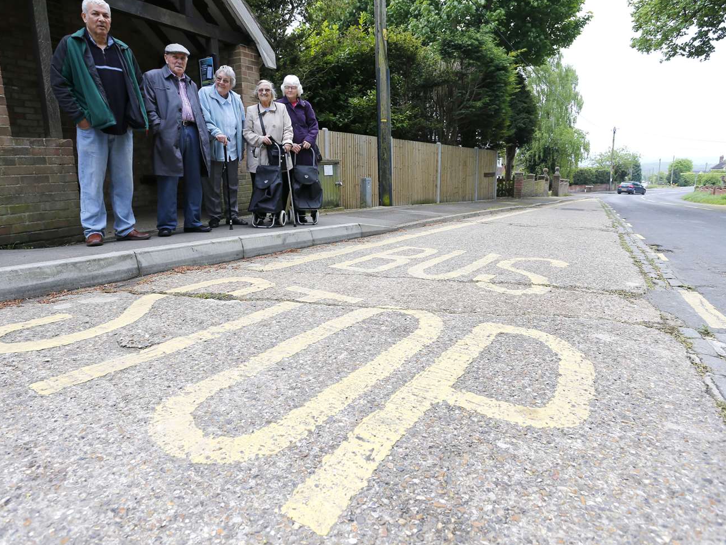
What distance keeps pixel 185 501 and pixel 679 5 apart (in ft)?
73.1

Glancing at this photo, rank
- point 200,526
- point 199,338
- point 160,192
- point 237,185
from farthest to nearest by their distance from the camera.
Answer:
point 237,185, point 160,192, point 199,338, point 200,526

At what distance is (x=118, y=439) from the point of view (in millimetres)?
1557

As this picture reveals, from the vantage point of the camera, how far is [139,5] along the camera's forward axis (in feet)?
18.9

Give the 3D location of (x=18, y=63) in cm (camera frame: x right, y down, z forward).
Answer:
(-513, -311, 652)

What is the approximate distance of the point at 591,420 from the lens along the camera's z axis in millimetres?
1787

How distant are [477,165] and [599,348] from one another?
61.0ft

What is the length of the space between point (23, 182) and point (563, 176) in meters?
48.5

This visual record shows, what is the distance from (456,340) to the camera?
2573 mm

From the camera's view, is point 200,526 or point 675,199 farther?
point 675,199

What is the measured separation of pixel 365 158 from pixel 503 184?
17740mm

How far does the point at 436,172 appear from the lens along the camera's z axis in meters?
16.3

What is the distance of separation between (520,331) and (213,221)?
176 inches

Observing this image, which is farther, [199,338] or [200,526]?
[199,338]

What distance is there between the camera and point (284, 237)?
5.56m

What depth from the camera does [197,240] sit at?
4.84 metres

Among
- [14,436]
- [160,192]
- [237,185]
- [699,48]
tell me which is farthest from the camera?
[699,48]

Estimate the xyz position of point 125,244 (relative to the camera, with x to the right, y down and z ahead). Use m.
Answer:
(-2.42, -0.28, 4.54)

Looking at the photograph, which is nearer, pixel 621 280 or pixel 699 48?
pixel 621 280

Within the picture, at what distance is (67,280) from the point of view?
349 centimetres

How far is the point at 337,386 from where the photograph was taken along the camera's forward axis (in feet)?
6.52

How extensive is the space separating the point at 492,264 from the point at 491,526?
384 centimetres

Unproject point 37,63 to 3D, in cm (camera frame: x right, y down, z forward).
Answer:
(-355, -228, 478)
